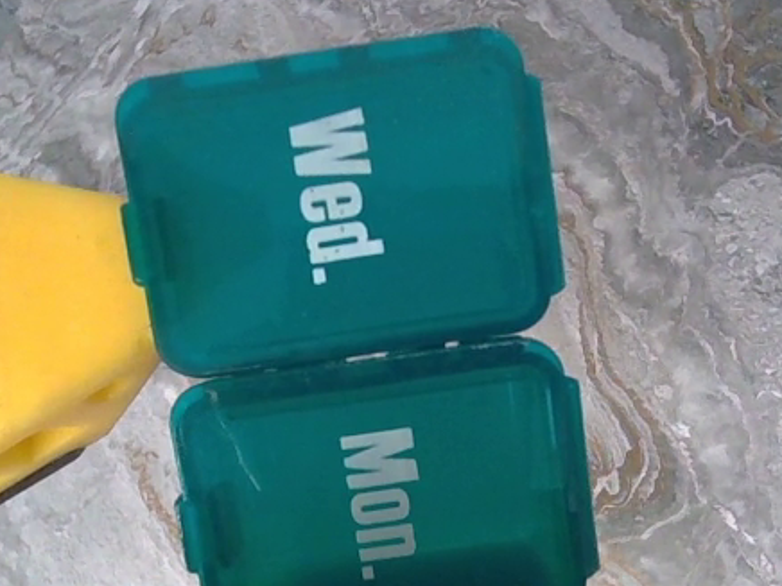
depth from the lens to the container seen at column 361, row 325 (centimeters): 6.6
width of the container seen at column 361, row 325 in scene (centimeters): 2.8
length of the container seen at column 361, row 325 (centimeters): 4.0
